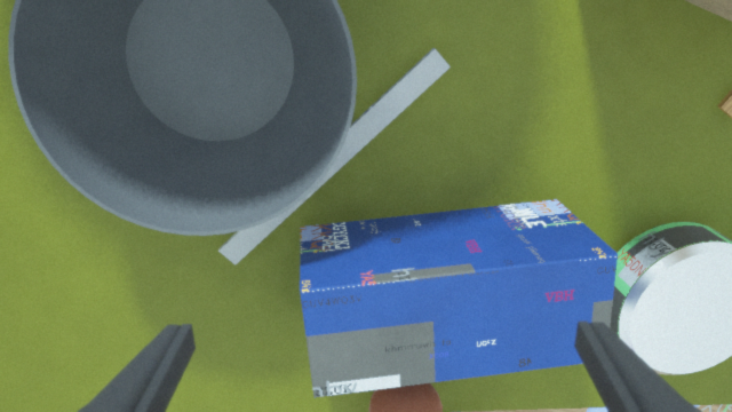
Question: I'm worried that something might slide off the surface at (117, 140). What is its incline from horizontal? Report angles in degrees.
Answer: 62 degrees

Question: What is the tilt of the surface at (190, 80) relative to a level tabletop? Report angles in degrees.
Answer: 0 degrees

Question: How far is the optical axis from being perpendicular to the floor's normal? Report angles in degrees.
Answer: 67 degrees

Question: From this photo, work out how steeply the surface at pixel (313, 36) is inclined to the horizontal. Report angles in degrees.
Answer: 59 degrees

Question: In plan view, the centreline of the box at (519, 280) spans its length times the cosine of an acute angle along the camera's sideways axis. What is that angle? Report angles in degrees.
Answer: 4 degrees

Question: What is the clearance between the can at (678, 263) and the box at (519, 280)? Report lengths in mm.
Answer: 26 mm

